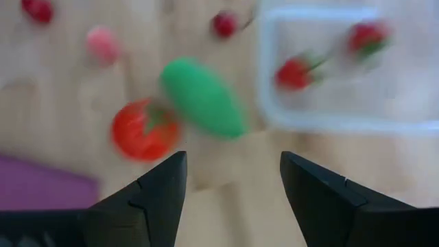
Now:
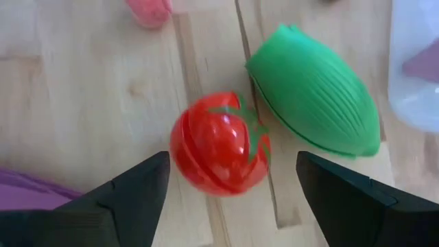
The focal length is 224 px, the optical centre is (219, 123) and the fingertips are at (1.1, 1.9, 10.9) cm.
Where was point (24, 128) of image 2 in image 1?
[22, 128]
